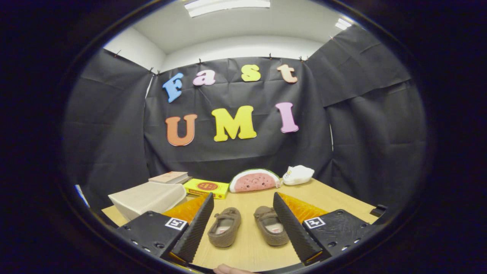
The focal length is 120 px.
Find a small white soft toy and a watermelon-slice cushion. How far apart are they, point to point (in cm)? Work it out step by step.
Small white soft toy: pixel (297, 174), depth ~ 64.0 cm
Watermelon-slice cushion: pixel (254, 180), depth ~ 65.8 cm
Difference in the image plane ~ 25.4 cm
Depth difference = 65.8 - 64.0 = 1.8 cm
Straight-line distance = sqrt(difference in the image plane**2 + depth difference**2) = sqrt(25.4**2 + 1.8**2) = 25.5 cm
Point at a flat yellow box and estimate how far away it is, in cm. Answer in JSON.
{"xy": [205, 188], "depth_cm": 61.4}
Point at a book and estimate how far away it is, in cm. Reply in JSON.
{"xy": [170, 177], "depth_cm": 62.6}
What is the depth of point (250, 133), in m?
1.022
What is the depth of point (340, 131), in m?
0.829
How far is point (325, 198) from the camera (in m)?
0.420
